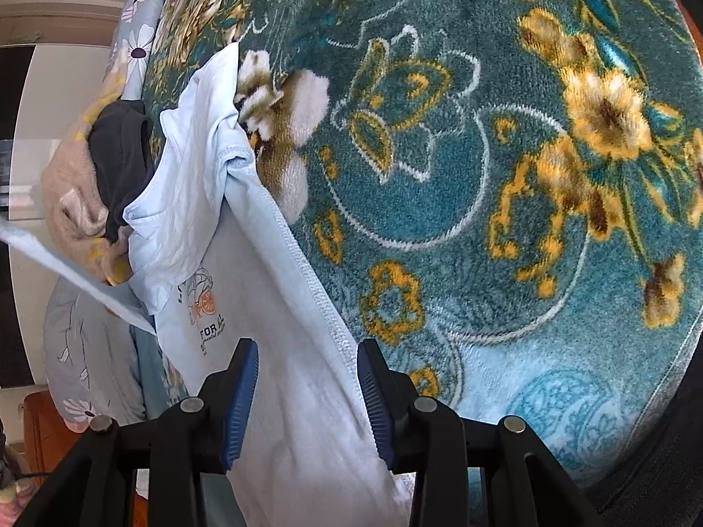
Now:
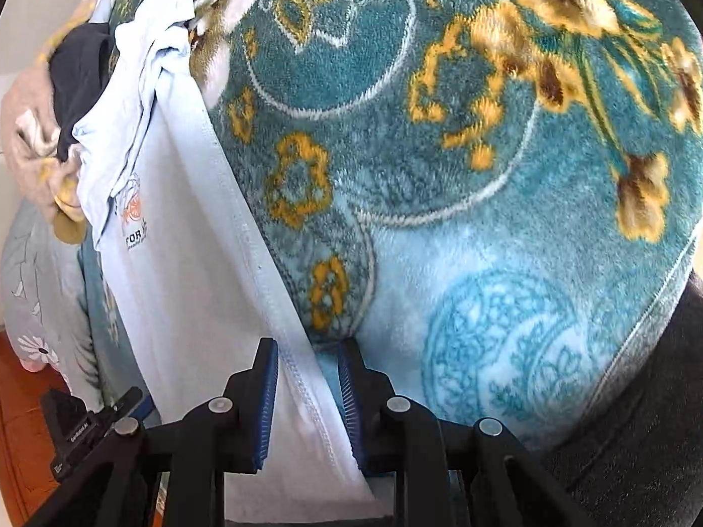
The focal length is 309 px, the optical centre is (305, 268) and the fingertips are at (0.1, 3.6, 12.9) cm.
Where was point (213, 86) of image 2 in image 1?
[291, 200]
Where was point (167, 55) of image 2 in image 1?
[235, 165]
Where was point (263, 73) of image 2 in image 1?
[348, 198]
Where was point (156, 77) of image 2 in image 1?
[223, 183]
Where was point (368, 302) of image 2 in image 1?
[457, 401]
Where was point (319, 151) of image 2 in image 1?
[411, 280]
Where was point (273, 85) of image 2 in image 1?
[361, 212]
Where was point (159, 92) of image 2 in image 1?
[231, 200]
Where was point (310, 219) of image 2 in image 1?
[405, 337]
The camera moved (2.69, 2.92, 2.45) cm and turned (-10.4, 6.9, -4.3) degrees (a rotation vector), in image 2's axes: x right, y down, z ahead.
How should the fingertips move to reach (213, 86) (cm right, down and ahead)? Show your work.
Match in image 1: (291, 200)
Lens distortion: too large to triangulate
Depth ≈ 15.0 cm
Right of the camera ≈ -5.3 cm
Down from the camera ≈ -10.5 cm
From the fingertips = (right, down, depth) − fingertips = (-5.3, -10.5, 15.0) − (0.1, 3.6, 12.9) = (-5.4, -14.1, 2.1) cm
If I closed now, would that point be between the fingertips? no
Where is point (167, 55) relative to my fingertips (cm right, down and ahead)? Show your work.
Match in image 1: (235, 165)
Lens distortion: too large to triangulate
Depth ≈ 15.3 cm
Right of the camera ≈ -9.1 cm
Down from the camera ≈ -14.1 cm
From the fingertips = (right, down, depth) − fingertips = (-9.1, -14.1, 15.3) − (0.1, 3.6, 12.9) = (-9.2, -17.7, 2.4) cm
If I closed now, would that point be between the fingertips? no
